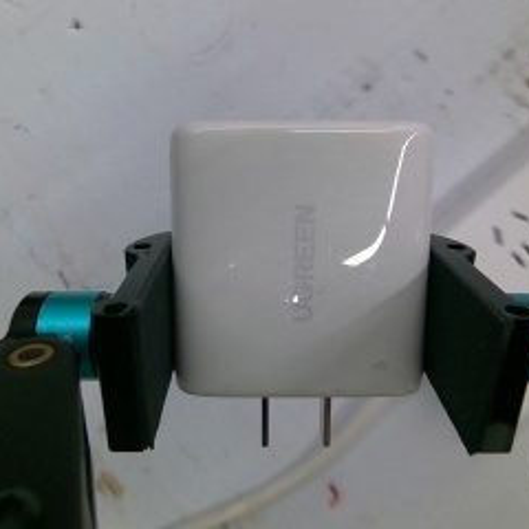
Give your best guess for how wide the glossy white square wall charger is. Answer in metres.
0.049 meters

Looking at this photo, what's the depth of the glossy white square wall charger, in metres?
0.091 meters

